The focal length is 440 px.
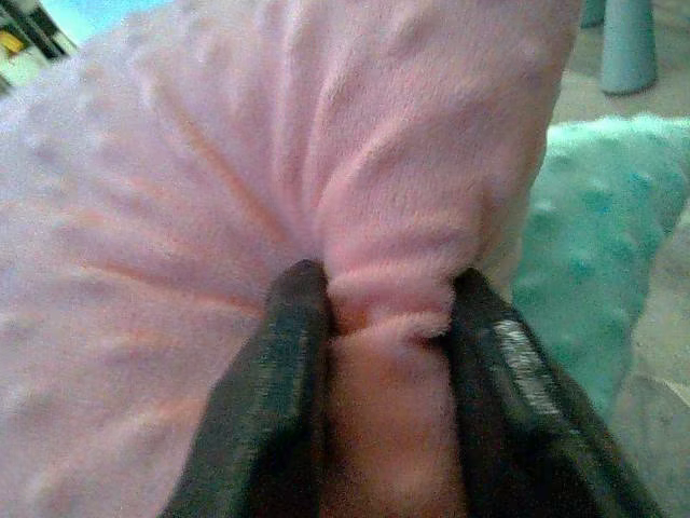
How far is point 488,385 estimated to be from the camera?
2.51 inches

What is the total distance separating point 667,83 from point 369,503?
107.0cm

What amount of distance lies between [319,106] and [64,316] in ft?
0.24

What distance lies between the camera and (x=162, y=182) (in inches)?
4.32

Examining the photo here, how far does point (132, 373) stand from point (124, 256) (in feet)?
0.10

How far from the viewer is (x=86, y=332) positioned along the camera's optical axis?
0.306 ft

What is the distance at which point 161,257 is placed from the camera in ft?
0.33

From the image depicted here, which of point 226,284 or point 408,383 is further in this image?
point 226,284

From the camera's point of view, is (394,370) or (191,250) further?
(191,250)

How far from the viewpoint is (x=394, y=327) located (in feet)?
0.25

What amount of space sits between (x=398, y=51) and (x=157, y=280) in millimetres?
71

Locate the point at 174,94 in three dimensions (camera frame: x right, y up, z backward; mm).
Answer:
(-44, 42, -115)

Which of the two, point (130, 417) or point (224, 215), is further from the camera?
point (224, 215)

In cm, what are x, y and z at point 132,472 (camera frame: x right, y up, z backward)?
(-3.8, -3.9, -7.9)

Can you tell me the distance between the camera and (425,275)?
0.08m

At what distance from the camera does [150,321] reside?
9.3 cm

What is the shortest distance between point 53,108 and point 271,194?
76 mm

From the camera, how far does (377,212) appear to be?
0.276ft

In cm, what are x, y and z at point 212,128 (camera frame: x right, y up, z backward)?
(-3.2, 3.2, -11.0)

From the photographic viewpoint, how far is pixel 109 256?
10.3 centimetres

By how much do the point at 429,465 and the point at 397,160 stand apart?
5.4 cm
